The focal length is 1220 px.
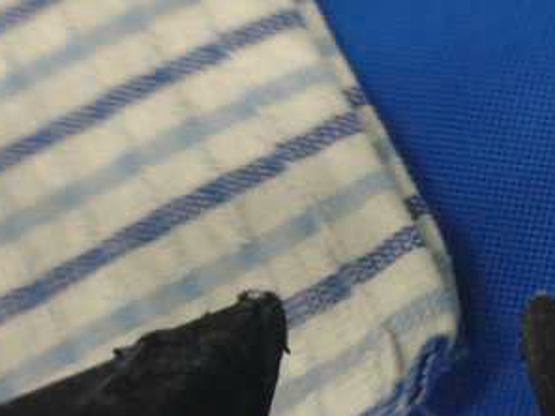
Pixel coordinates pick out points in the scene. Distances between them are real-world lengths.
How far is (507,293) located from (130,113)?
0.276 feet

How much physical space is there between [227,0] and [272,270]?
0.059 m

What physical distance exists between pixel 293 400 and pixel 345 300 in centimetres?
2.1

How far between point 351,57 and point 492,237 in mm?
49

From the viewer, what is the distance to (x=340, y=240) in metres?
0.238

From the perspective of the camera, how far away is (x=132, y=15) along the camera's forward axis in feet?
0.848

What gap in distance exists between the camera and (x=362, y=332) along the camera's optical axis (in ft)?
0.750

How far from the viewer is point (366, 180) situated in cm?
24.2

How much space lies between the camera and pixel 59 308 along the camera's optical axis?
0.784 ft

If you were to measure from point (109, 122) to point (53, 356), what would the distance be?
0.049m

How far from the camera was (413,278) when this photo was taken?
231 mm

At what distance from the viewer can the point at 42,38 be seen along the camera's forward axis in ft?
0.845

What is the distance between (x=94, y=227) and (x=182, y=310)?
0.081 feet

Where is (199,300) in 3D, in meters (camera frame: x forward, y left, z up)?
(0.237, 0.015, -0.018)

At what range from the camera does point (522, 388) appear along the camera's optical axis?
0.229 metres

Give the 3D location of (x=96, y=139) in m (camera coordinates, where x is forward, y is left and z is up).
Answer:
(0.250, 0.036, 0.014)

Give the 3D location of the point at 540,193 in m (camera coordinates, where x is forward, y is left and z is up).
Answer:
(0.242, -0.053, 0.003)

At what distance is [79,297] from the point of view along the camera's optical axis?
9.42 inches
